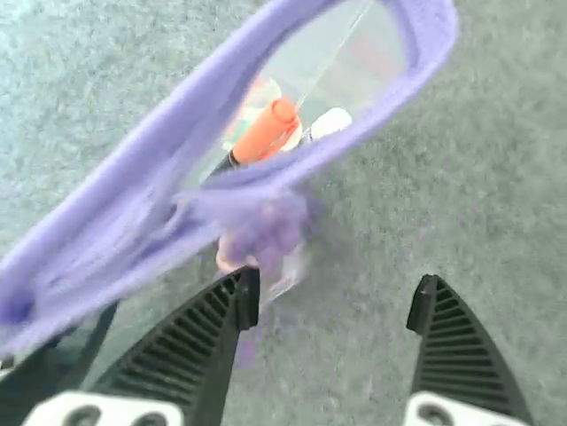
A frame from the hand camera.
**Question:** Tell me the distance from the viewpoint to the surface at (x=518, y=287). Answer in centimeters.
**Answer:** It's 28.3 centimeters away.

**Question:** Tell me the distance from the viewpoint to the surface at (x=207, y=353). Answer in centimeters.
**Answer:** It's 9.0 centimeters away.

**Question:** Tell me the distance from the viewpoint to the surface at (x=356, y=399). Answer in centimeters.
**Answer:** It's 27.4 centimeters away.

